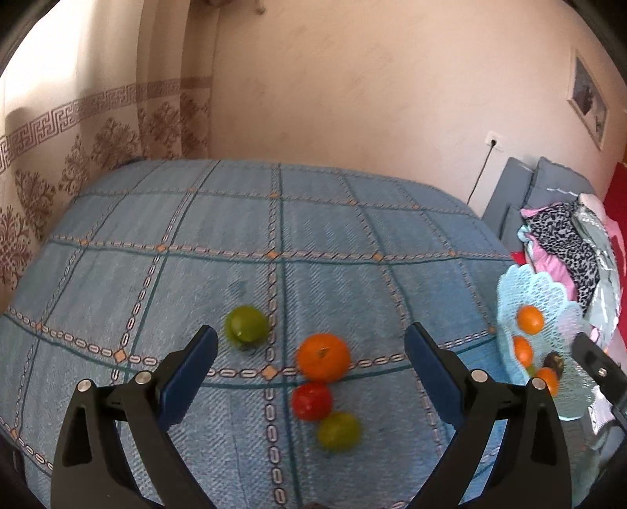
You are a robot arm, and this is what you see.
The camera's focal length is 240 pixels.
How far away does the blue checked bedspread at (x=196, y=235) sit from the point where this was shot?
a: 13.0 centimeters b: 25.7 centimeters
b
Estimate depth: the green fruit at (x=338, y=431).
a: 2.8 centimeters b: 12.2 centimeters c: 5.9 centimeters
b
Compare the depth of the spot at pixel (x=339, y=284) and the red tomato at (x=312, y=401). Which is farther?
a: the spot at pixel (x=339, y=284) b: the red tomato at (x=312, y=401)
a
